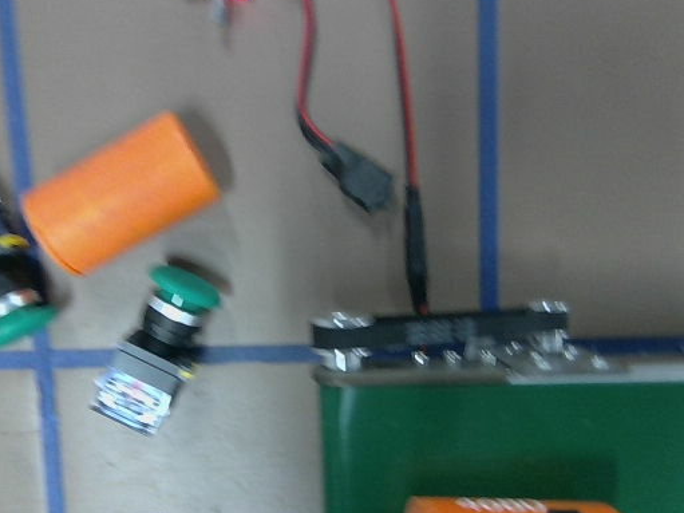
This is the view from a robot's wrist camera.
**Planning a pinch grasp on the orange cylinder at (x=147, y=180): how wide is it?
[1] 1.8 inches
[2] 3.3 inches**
[1] 1.8 inches

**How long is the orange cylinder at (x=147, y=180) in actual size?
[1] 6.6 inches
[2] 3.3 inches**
[2] 3.3 inches

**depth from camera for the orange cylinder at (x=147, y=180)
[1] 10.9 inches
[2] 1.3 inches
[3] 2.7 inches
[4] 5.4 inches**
[1] 10.9 inches

